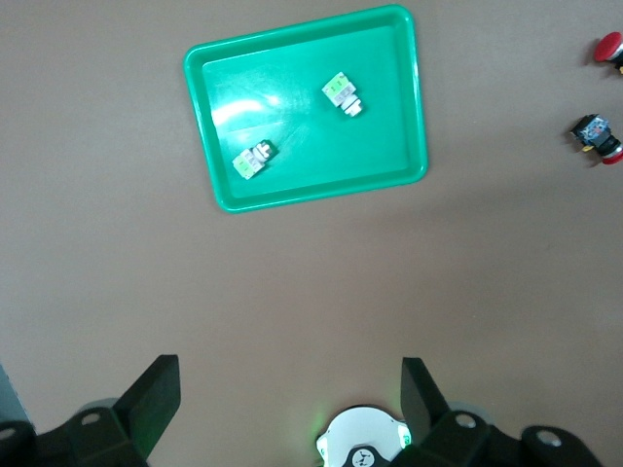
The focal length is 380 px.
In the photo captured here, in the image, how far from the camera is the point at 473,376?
2.338ft

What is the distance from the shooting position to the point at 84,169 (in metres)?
0.618

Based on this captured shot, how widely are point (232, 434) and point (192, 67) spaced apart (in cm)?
68.6

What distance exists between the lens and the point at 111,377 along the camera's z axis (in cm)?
73.1

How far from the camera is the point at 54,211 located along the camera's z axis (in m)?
0.639

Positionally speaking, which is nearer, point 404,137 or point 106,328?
point 404,137

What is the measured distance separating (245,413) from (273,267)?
12.60 inches

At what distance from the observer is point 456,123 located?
1.923 feet

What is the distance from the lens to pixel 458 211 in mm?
624

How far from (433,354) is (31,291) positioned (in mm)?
748

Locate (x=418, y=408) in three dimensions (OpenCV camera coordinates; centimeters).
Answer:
(3.5, 5.7, 12.6)

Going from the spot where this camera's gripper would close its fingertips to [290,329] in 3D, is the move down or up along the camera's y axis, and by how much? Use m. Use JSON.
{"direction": "down", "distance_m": 0.106}

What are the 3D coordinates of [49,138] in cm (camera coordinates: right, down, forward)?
(-42.9, -16.0, 60.5)

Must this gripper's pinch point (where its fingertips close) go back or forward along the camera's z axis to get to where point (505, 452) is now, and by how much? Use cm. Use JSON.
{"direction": "back", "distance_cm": 6.5}

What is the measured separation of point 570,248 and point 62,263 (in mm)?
886

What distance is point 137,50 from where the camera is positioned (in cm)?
56.6

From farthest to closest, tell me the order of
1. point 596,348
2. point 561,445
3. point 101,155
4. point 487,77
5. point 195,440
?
point 195,440 → point 596,348 → point 101,155 → point 487,77 → point 561,445

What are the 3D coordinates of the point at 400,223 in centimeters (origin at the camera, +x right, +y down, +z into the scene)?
(14.4, -2.4, 63.2)

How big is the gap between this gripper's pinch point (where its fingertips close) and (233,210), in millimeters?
475

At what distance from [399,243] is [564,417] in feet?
1.629

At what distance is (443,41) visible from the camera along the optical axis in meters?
0.554

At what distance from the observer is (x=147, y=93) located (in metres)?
0.583

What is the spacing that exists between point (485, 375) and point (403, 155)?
0.447 metres

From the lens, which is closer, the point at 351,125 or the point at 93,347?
the point at 351,125

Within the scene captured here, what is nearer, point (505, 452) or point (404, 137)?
point (505, 452)

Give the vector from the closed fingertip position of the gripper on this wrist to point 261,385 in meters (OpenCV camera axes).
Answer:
(-0.093, 0.225, 0.564)

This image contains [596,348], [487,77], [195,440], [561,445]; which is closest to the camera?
[561,445]
